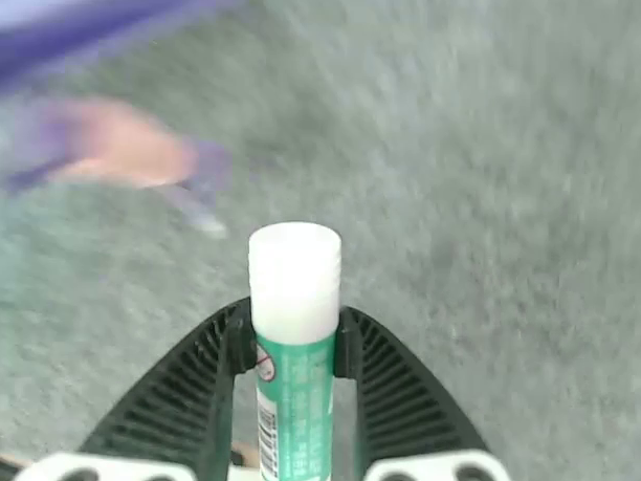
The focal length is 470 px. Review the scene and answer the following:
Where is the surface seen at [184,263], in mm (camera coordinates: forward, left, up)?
(255, 73, -12)

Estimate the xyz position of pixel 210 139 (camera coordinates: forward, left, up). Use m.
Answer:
(0.246, 0.057, 0.052)

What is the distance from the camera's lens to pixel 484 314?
0.860ft

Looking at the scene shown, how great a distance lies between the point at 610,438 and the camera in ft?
0.893

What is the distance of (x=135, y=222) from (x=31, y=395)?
11.5 centimetres

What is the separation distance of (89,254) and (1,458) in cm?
13.0

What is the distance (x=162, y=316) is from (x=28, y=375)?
0.269 feet

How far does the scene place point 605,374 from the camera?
10.54 inches

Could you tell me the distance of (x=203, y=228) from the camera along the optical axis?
0.253 metres

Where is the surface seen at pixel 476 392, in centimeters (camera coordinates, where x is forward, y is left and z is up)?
(26.8, -8.8, -8.6)

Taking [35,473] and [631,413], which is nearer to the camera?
[35,473]

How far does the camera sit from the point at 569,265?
0.851 ft

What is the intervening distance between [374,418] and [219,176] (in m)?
0.183

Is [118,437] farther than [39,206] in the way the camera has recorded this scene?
No

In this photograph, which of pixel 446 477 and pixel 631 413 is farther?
pixel 631 413

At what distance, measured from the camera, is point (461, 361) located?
0.870ft

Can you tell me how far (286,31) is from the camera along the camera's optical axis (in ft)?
0.781

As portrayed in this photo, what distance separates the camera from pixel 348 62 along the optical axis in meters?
0.241

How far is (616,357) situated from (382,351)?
221mm

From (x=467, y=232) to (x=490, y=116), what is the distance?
6.1cm

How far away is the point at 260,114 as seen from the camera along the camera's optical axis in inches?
9.63
